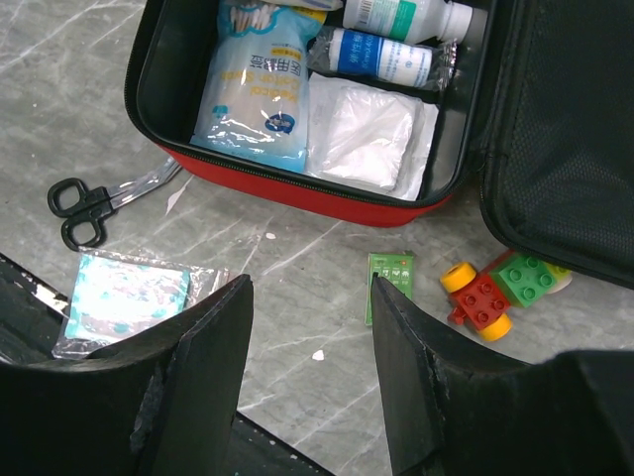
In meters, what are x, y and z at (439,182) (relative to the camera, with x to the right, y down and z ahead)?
(0.085, -0.040, 0.290)

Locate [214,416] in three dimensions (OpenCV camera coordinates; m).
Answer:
(-0.028, 0.046, 0.099)

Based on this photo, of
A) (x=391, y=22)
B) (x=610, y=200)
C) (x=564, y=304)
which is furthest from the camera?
(x=564, y=304)

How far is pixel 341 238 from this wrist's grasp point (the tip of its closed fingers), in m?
0.18

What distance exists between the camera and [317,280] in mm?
325

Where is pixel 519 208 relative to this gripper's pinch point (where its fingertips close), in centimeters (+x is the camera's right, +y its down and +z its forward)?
(12.8, -3.6, 9.4)

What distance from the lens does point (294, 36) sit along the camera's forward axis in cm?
31.4

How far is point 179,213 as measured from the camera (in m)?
0.33

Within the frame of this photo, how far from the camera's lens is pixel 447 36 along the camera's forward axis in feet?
1.03

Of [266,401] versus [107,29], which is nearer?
[266,401]

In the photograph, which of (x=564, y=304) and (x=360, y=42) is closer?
(x=360, y=42)

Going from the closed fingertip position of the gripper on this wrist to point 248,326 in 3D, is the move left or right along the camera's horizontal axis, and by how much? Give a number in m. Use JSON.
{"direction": "left", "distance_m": 0.022}

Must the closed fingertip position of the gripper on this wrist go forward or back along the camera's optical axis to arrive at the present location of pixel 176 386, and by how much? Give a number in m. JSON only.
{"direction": "back", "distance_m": 0.076}

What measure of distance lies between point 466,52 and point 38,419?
0.34 meters

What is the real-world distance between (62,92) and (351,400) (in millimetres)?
360

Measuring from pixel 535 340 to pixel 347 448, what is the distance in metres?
0.18

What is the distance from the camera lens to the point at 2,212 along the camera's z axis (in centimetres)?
32.4

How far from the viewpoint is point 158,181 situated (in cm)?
32.9

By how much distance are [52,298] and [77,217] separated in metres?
0.07

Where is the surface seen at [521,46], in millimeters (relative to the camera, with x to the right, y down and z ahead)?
(126, -121, 246)

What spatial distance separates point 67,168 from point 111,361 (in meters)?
0.33

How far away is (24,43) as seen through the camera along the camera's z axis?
1.109ft

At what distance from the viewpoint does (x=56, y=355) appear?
1.002 ft

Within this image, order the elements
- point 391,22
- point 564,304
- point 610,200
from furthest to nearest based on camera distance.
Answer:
point 564,304 > point 391,22 > point 610,200

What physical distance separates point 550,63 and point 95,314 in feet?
1.25

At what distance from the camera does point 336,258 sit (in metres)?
0.33
